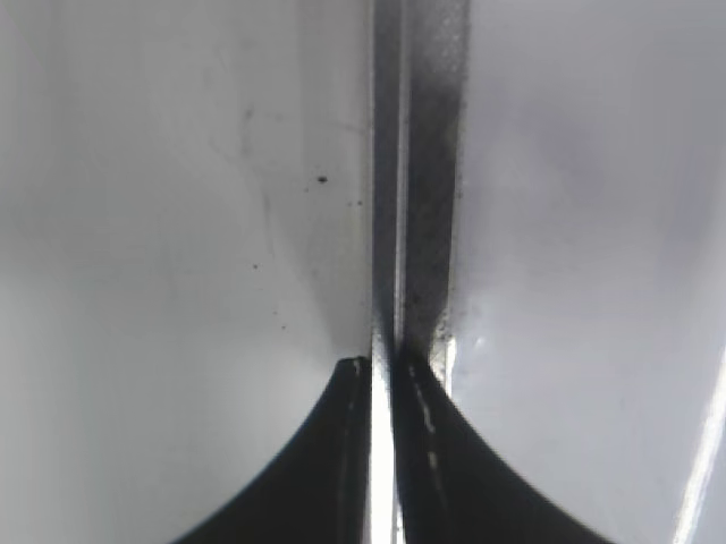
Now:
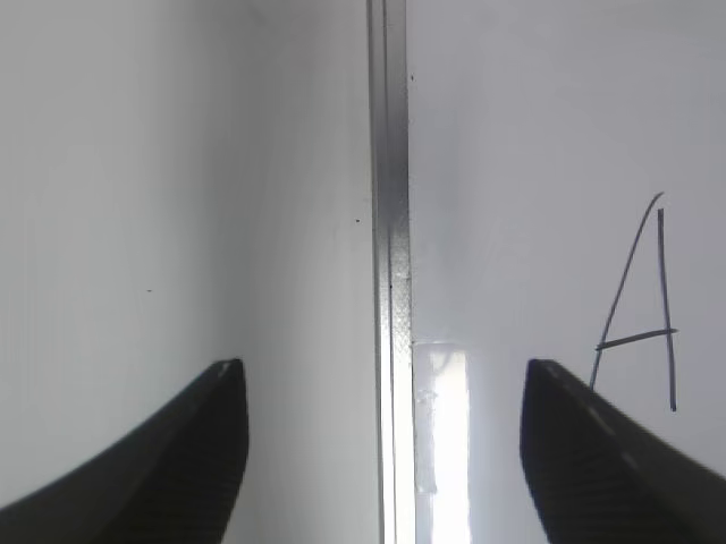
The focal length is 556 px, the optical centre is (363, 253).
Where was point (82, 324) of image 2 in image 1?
out of view
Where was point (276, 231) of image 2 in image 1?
[112, 197]
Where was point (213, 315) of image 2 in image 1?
out of view
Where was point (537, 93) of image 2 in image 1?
out of view
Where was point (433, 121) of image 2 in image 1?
out of view
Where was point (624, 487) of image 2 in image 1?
on the gripper
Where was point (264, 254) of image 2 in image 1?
[91, 250]
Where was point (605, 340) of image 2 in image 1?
out of view
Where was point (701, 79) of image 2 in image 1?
out of view
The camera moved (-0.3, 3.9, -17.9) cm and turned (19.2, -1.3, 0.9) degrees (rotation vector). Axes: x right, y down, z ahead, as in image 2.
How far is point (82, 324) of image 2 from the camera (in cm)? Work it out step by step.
In image 1: out of view, so can't triangulate
Estimated depth ≈ 29.5 cm
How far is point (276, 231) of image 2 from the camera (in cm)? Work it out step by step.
In image 1: (112, 197)
Lens distortion: small
Without the rotation = (112, 197) rotated by (-19.2, 1.3, -0.9) degrees = (122, 390)
Shift in y = 390 − 231 = 159 px
Pixels from centre = 390 − 253 = 137 px
Depth = (focal length × move down − pixels from centre × move ahead) ÷ shift = (556 × 3.9 − 137 × (-17.9)) ÷ 159 = (2168.4 − (-2452.3)) ÷ 159 = 4620.7 ÷ 159 = 29.1 cm
